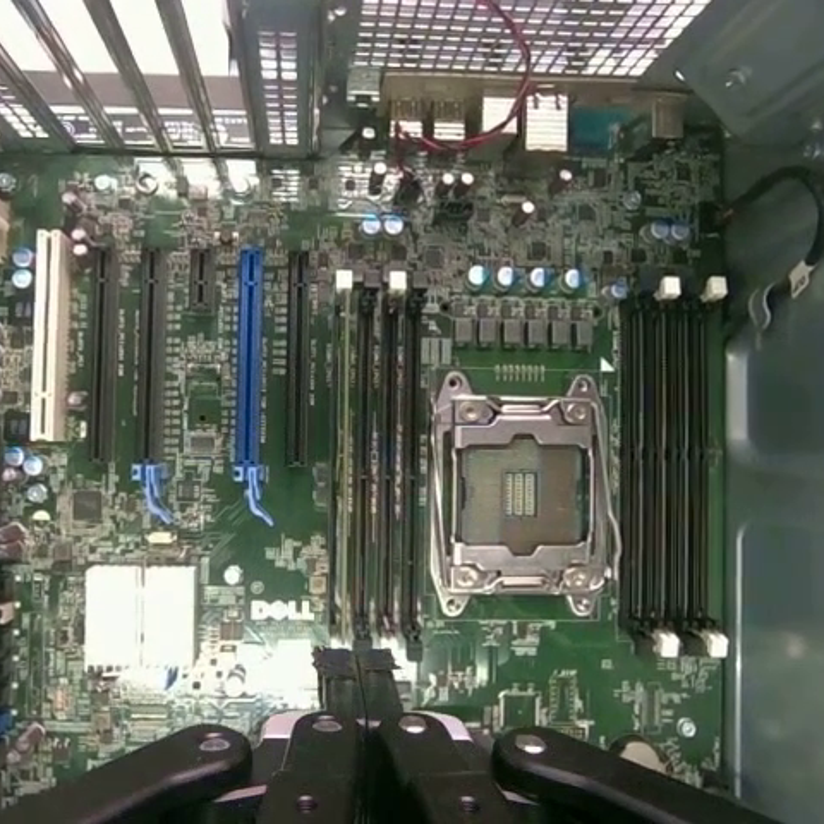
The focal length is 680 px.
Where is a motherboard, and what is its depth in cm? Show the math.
Pixel: (349, 402)
Edges: (3, 470), (721, 457)
Apparent size = √((721 − 3)² + (470 − 457)²) = 718 px
Physical size ≈ 31.1 cm
Depth = focal length × physical size / apparent size = 680 × 31.1 / 718 = 29.5 cm
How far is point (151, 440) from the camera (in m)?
0.286
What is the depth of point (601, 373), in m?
0.300
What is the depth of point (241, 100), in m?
0.250
